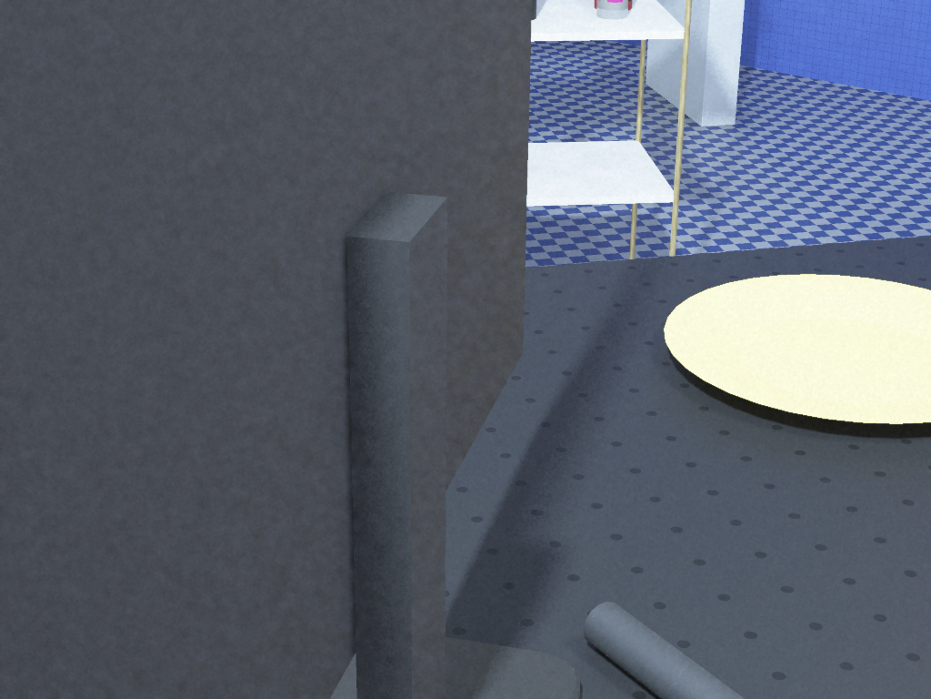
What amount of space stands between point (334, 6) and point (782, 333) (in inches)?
28.40

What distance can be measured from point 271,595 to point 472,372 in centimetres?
29.8

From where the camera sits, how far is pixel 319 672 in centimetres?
66.1

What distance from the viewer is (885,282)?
129.9 centimetres

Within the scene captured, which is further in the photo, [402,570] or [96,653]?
[402,570]

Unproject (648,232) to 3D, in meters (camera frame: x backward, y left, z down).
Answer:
(-3.425, -0.384, -0.245)

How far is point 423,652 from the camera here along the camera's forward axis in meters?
0.717

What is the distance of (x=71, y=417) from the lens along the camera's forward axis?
422 millimetres

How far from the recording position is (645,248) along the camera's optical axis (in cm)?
334.0

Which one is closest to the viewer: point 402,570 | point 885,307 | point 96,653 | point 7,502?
point 7,502

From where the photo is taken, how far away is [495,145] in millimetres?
865

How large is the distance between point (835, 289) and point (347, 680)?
62.9 centimetres

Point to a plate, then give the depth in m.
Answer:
[813,345], 1.220 m

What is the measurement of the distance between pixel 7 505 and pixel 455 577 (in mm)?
551

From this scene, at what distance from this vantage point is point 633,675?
0.829 meters

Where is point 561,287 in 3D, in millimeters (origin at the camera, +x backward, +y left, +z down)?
(-1332, -78, -51)

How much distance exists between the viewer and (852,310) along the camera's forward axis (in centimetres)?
127.3

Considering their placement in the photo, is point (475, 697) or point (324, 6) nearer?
point (324, 6)
